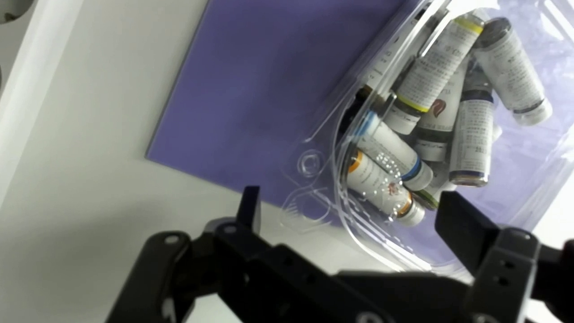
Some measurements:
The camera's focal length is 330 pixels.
As far as I can tell, point 401,150 is 222 mm from the camera.
Checking point 401,137 against point 100,93, the one with less depth is point 100,93.
In camera coordinates, point 468,199 has a depth of 280 mm.
In this image, the depth of point 68,148 is roughly 195 mm.
The camera sees point 246,33 at a depth of 202 mm.
